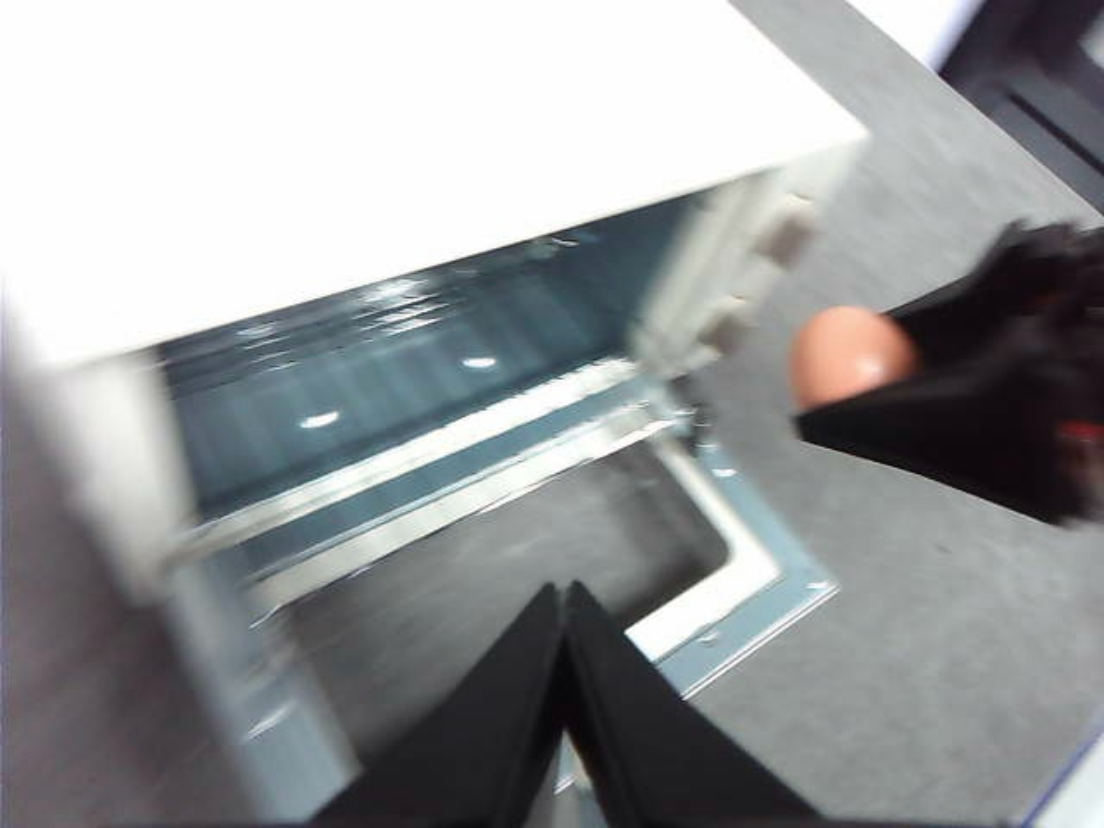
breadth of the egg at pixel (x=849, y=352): 4.1 cm
